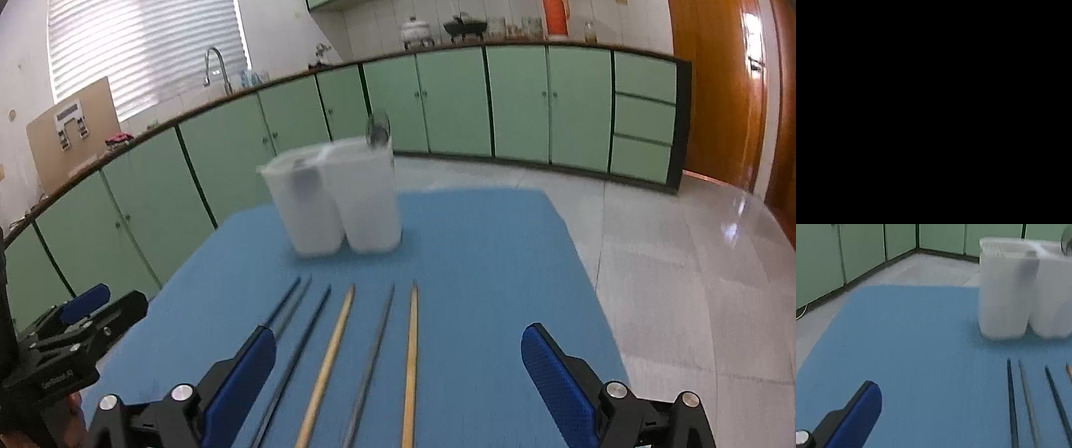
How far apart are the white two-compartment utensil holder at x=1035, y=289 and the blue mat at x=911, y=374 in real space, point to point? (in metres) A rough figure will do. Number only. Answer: 0.19
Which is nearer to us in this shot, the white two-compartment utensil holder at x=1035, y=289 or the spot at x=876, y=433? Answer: spot at x=876, y=433
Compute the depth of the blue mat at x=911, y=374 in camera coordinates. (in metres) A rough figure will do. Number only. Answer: 0.30
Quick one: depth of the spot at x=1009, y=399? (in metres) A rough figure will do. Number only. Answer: 0.26
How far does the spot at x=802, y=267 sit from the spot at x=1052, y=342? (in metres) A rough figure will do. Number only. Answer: 1.40
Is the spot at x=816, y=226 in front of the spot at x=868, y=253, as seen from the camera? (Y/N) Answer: Y
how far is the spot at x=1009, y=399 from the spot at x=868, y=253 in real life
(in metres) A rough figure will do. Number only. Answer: 1.72
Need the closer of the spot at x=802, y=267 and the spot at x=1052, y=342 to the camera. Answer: spot at x=1052, y=342
